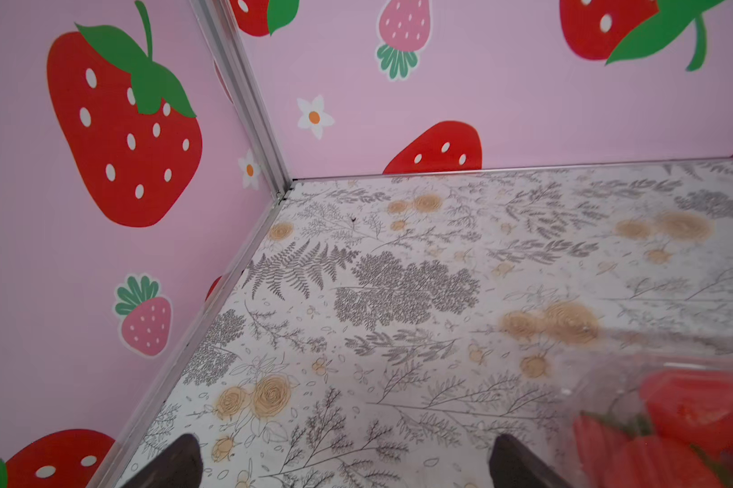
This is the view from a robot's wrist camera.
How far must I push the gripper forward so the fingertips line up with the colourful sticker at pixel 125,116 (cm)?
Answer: 29.5 centimeters
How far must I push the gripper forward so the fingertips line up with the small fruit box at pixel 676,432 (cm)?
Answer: 3.7 centimeters
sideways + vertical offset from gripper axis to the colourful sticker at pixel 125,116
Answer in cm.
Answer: left: 23.9 centimeters, then up: 8.5 centimeters
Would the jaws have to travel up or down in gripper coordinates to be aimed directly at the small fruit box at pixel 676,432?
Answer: down
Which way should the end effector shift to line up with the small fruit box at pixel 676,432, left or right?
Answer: right
